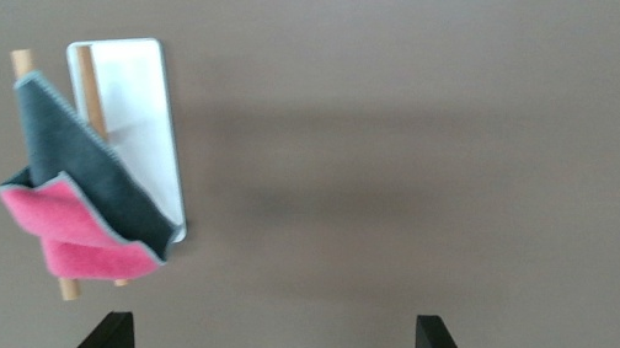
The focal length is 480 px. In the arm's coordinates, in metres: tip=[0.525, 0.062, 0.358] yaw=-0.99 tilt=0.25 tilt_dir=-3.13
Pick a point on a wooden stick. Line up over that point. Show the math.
Wooden stick: pixel (91, 89)
Spot straight below the gripper: (343, 102)
Offset right in the picture: about -0.220 m
Offset up in the picture: about 0.032 m
Picture right, in the arm's axes = (cos(yaw), sin(yaw)) = (cos(-0.99), sin(-0.99)) = (0.549, -0.836)
Picture up, in the arm's axes = (-sin(yaw), cos(yaw)) = (0.836, 0.549)
Move = offset right * picture right + offset up * picture up = -0.220 * (0.549, -0.836) + 0.032 * (0.836, 0.549) = (-0.094, 0.201) m
Target = tip + move = (0.525, 0.062) + (-0.094, 0.201) = (0.431, 0.263) m
Distance to move = sqrt((-0.094)^2 + 0.201^2) = 0.222 m
Lined up already (within 0.02 m)? 0.222 >= 0.02, so no
